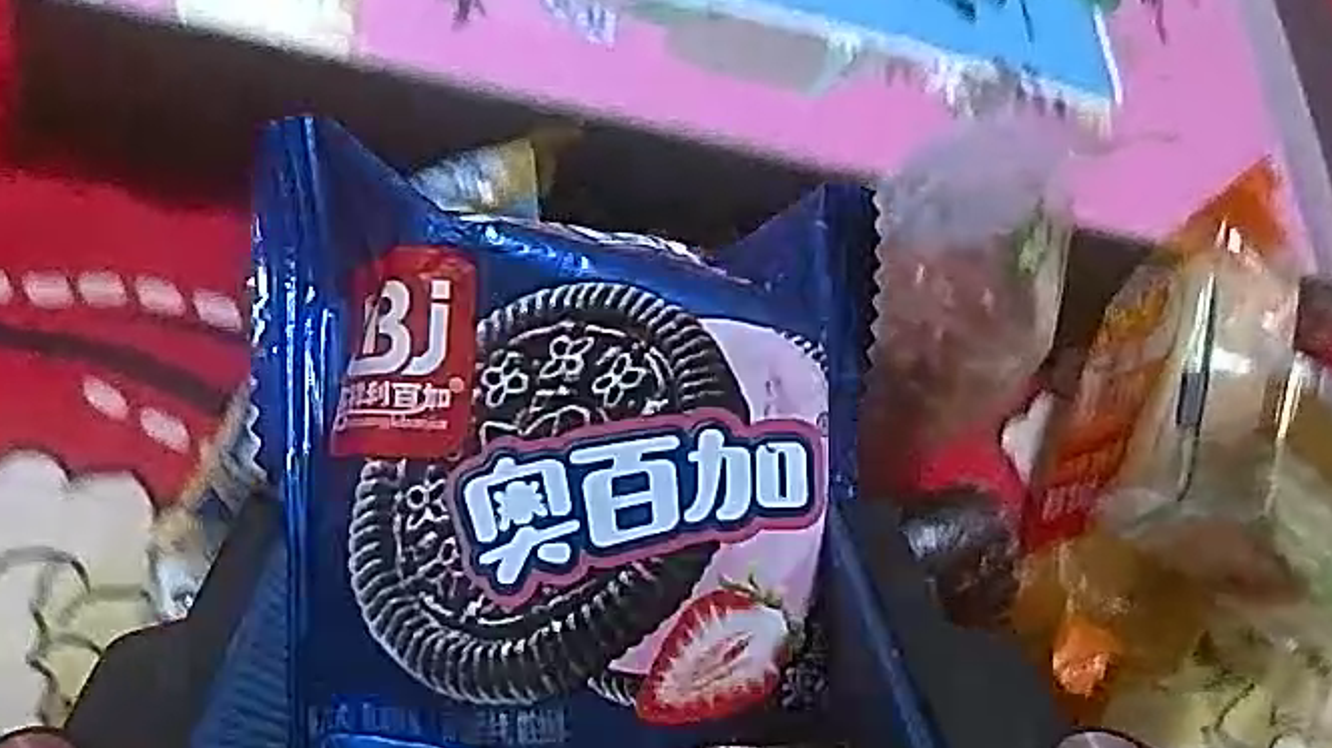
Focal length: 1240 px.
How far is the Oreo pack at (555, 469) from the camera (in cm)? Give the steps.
Real span ≈ 5.6 cm
Edges: (273, 458), (852, 481)
Span in the image = √((852 − 273)² + (481 − 458)²) = 579 px
Depth = focal length × real span / span in the image = 1240 × 5.6 / 579 = 12.0 cm
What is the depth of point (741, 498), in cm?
11.3
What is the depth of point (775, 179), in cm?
19.5
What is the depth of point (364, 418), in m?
0.108
